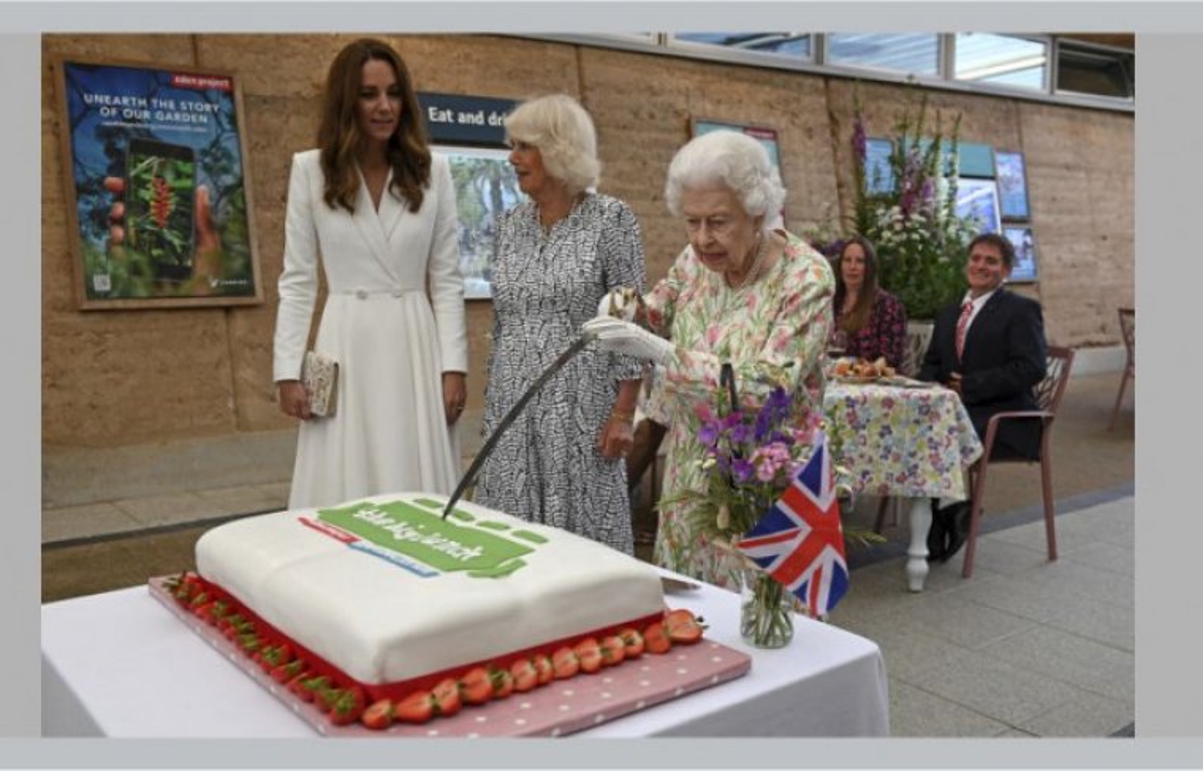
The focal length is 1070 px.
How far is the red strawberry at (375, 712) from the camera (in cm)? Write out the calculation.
Edge pixels: (361, 715), (394, 715)
Actual span ~ 3.4 cm
Apparent span = 394 - 361 = 33 px
Distance from the camera = focal length * actual span / apparent span = 1070 * 3.4 / 33 = 110.2 cm
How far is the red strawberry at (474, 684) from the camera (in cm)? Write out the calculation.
Edge pixels: (476, 668), (476, 704)
Actual span ~ 4.0 cm
Apparent span = 704 - 668 = 36 px
Distance from the camera = focal length * actual span / apparent span = 1070 * 4.0 / 36 = 118.9 cm
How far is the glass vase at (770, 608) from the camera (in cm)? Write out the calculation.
Edge pixels: (758, 568), (758, 648)
Actual span ~ 10.5 cm
Apparent span = 648 - 568 = 80 px
Distance from the camera = focal length * actual span / apparent span = 1070 * 10.5 / 80 = 140.4 cm
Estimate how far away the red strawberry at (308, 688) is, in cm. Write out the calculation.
Edge pixels: (292, 685), (329, 685)
Actual span ~ 4.1 cm
Apparent span = 329 - 292 = 37 px
Distance from the camera = focal length * actual span / apparent span = 1070 * 4.1 / 37 = 118.6 cm
